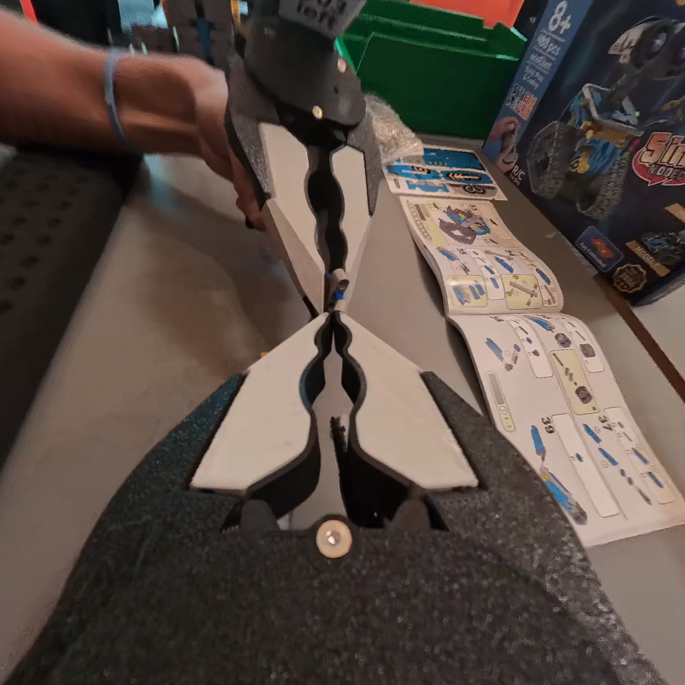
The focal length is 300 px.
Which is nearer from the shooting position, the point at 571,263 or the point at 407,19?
the point at 571,263

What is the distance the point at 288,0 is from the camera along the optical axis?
6.08 inches

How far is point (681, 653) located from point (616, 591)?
0.128 ft

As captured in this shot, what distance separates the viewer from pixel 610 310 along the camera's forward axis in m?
0.329

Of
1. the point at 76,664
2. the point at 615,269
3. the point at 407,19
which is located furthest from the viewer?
the point at 407,19

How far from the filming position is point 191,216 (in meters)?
0.294

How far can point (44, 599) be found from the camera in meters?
0.137

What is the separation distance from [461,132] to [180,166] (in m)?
0.431

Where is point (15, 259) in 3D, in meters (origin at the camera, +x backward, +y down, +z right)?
(-0.208, -0.057, -0.230)

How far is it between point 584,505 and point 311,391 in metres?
0.226

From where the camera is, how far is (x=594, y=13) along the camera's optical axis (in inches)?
12.26

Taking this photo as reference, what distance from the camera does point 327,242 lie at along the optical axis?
180mm

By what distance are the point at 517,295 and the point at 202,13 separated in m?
0.410

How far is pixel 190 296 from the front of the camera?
0.800ft

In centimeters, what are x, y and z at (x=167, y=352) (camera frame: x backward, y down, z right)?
(-21.4, 0.8, -12.6)

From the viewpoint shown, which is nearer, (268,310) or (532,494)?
(532,494)

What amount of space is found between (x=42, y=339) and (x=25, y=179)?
165 mm

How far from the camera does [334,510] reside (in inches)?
7.07

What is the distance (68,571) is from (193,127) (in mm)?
297

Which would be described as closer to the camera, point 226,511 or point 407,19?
point 226,511

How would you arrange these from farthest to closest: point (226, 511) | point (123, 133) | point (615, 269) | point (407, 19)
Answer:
point (407, 19) > point (615, 269) > point (123, 133) > point (226, 511)

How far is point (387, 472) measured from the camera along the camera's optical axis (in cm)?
6.6

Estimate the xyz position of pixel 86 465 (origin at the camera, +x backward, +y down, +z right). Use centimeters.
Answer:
(-16.8, 7.1, -14.6)
